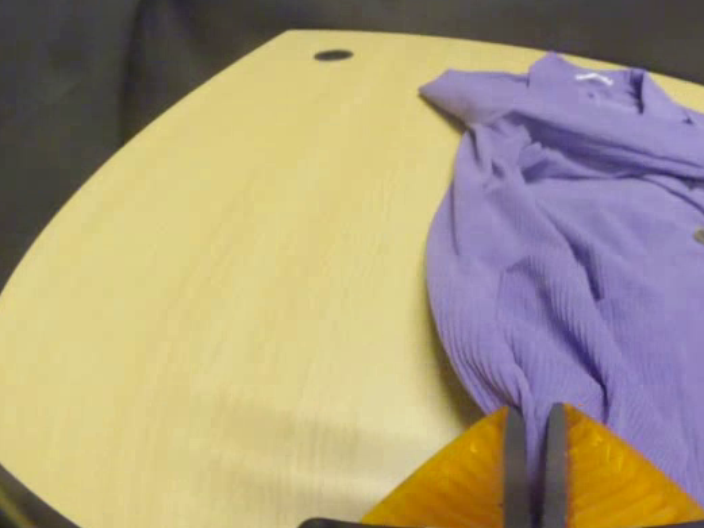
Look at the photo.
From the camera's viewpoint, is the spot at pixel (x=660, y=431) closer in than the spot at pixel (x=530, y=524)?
no
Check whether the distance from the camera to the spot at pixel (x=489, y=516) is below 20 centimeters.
yes
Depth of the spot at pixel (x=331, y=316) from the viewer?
That's 26.2 centimeters.
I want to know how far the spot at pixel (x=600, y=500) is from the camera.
It's about 7.9 centimeters away.
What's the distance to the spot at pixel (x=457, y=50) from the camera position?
Maybe 62.4 centimeters.
